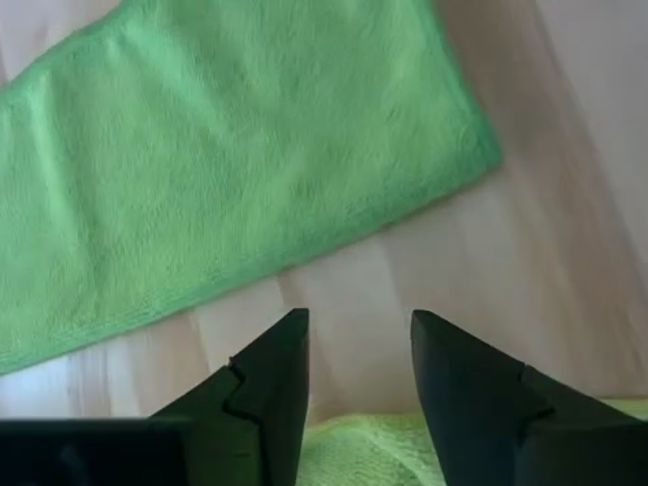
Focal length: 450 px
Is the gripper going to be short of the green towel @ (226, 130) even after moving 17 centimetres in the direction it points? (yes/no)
No
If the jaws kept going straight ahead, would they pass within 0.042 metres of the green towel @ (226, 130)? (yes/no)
No
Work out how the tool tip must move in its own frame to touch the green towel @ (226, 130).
5.2 centimetres to the left, 3.8 centimetres up and 10.5 centimetres forward
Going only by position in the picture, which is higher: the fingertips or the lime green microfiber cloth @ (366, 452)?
The fingertips
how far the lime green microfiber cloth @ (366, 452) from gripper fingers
6.1 centimetres
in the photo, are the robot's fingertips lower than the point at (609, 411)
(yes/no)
No
